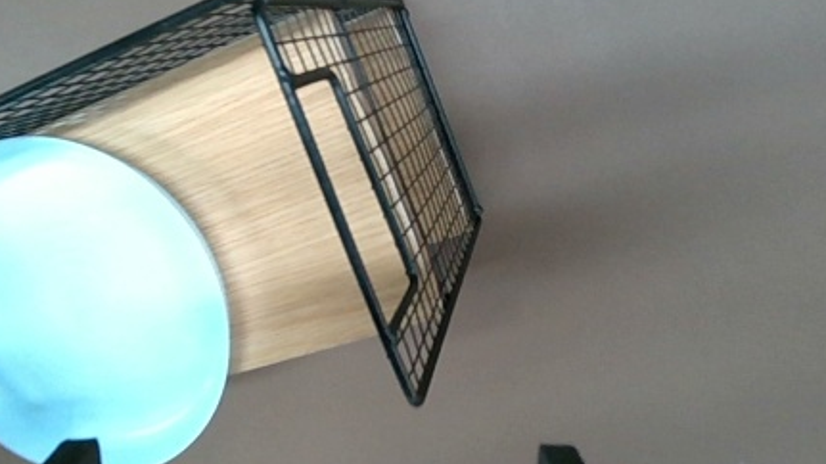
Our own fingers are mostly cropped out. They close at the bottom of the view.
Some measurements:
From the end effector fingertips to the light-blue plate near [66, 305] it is 27.5 centimeters.
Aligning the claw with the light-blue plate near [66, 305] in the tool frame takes 15.2 centimeters left and 2.7 centimeters down.
